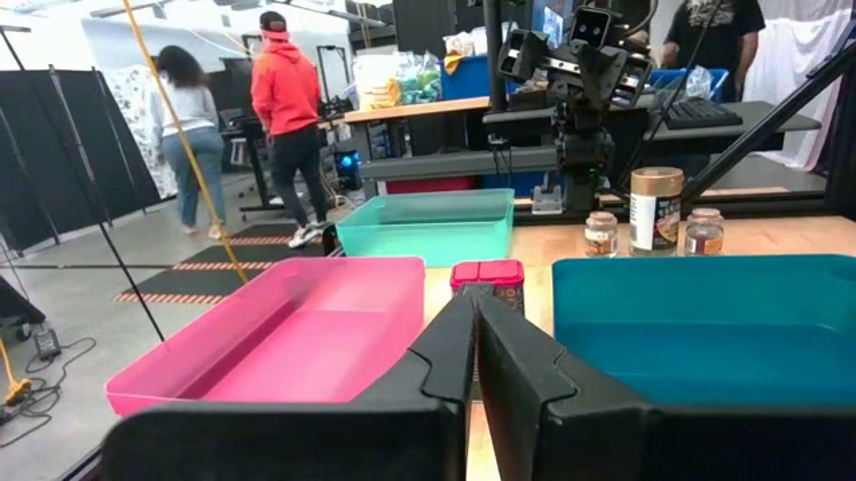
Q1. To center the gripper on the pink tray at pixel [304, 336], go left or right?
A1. Compared with the jaws, the pink tray at pixel [304, 336] is off to the left.

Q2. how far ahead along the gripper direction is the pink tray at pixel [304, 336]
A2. The pink tray at pixel [304, 336] lies ahead of the gripper tips, along the gripper axis, by 0.320 m.

